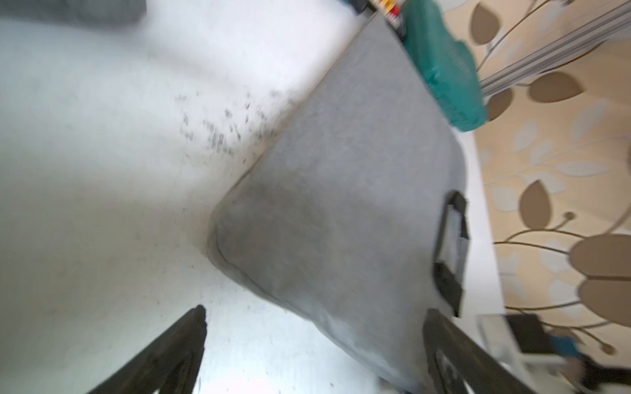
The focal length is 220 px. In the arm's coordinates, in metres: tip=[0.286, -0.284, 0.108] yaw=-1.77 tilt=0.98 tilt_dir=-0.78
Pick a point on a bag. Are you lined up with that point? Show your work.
Bag: at (338, 227)
Going straight down, the gripper lands at: (236, 299)
Error right in the image ≈ 0.073 m
Error up in the image ≈ 0.053 m
Image right, in the arm's axes = (cos(yaw), sin(yaw)) = (cos(-1.77), sin(-1.77)) = (-0.198, -0.980)
Image up, in the arm's axes = (-sin(yaw), cos(yaw)) = (0.980, -0.198)
Move = error right · image right + error up · image up = 0.073 · (-0.198, -0.980) + 0.053 · (0.980, -0.198) = (0.037, -0.082) m
New position = tip + move = (0.286, -0.284) + (0.037, -0.082) = (0.323, -0.366) m
Length of the move = √(0.037² + (-0.082)²) = 0.090 m
Lined up (within 0.02 m)? 0.090 ≥ 0.02, so no
